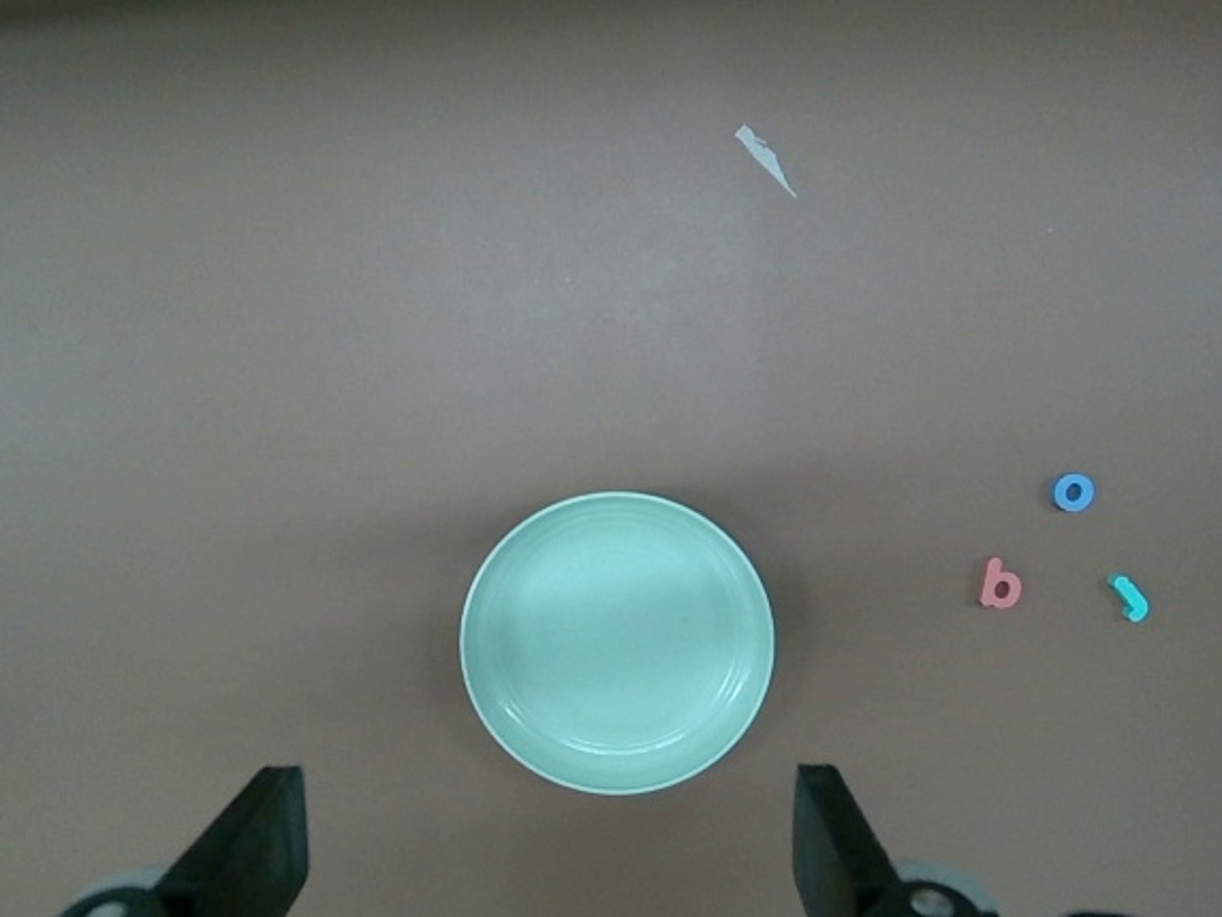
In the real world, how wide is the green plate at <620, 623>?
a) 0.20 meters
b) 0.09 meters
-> a) 0.20 meters
